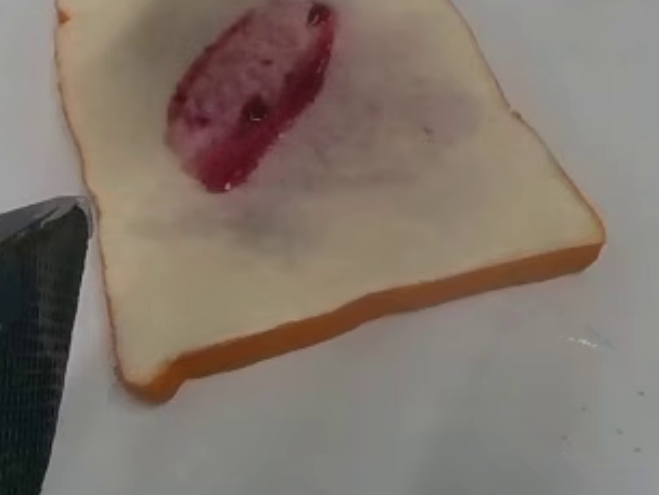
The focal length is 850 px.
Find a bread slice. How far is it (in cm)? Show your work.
Location: (311, 164)
Edge pixels: (88, 189), (487, 65)
Size in the image = √((487 − 88)² + (189 − 65)²) = 418 px
Physical size ≈ 10.3 cm
Depth = focal length × physical size ÷ size in the image = 850 × 10.3 ÷ 418 = 20.9 cm
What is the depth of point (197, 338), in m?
0.17
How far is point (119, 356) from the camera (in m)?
0.17
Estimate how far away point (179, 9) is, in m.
0.23
